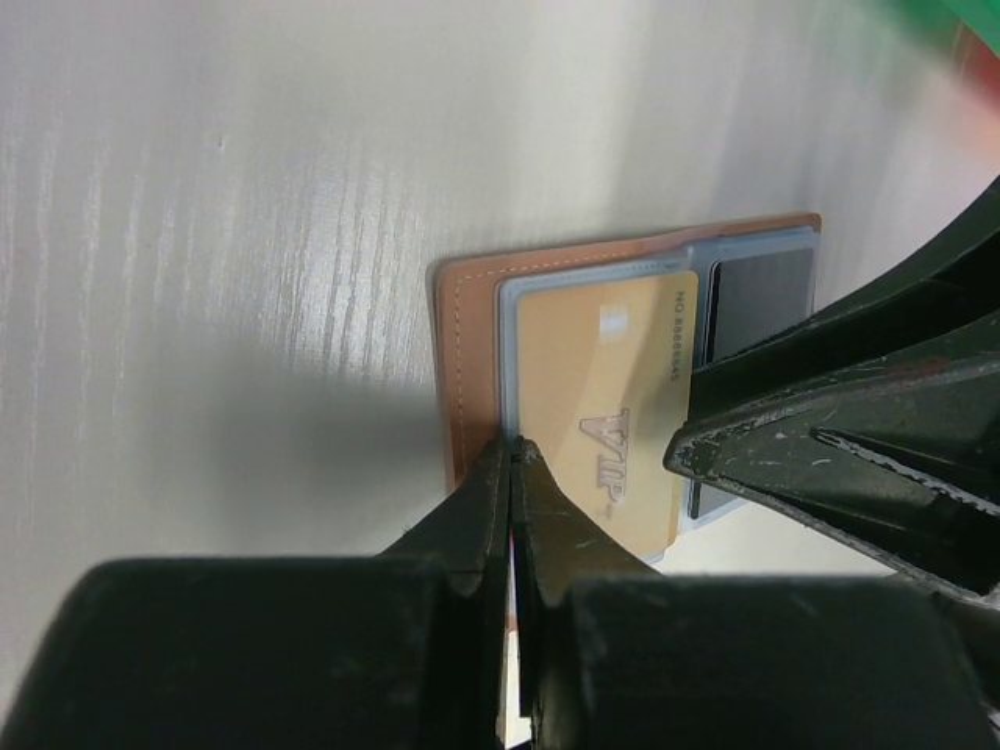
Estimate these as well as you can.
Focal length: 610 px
| the tan card at (605, 350) lateral side | right |
| fingertip plane to the tan card at (605, 350) (inches) | 0.9 |
